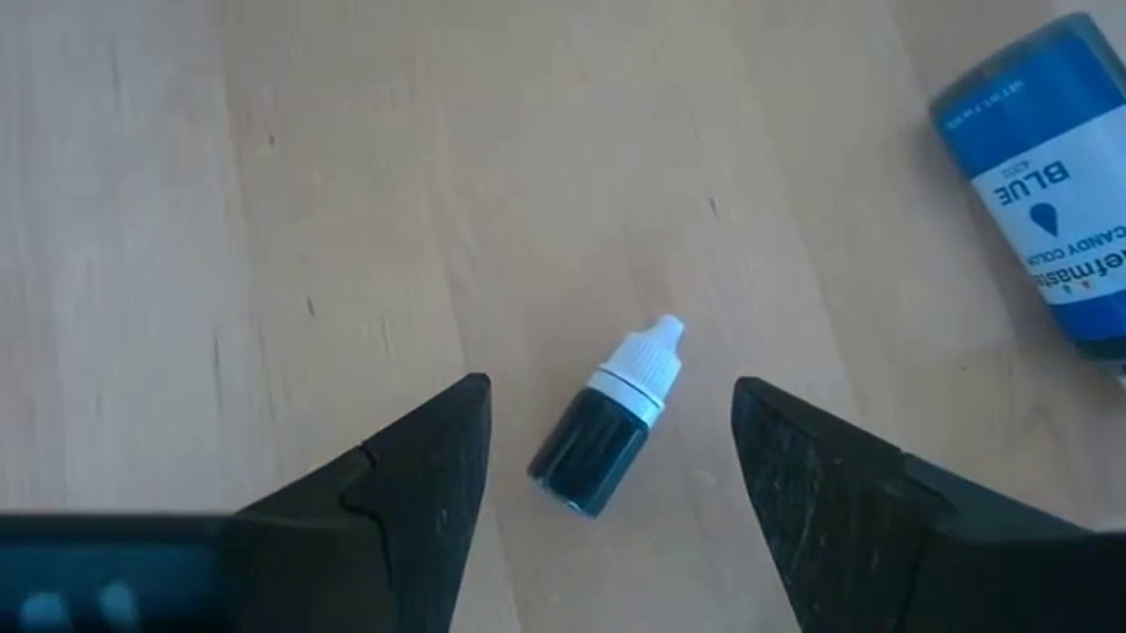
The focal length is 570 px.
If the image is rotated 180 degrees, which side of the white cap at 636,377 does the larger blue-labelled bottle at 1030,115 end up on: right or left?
left
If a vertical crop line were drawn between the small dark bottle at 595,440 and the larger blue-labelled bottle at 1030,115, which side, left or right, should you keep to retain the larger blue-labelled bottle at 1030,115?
right
